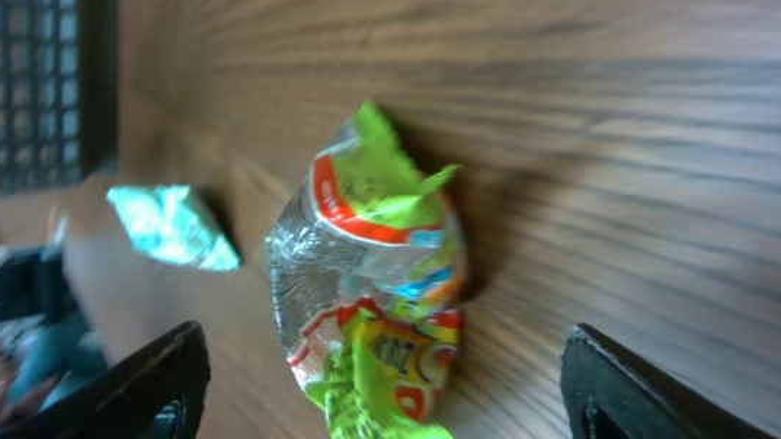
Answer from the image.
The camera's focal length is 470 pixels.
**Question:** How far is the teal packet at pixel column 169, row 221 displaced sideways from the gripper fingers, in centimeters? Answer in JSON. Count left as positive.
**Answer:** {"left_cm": 16.2}

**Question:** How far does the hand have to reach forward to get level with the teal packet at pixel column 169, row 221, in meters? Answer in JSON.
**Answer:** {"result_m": 0.233}

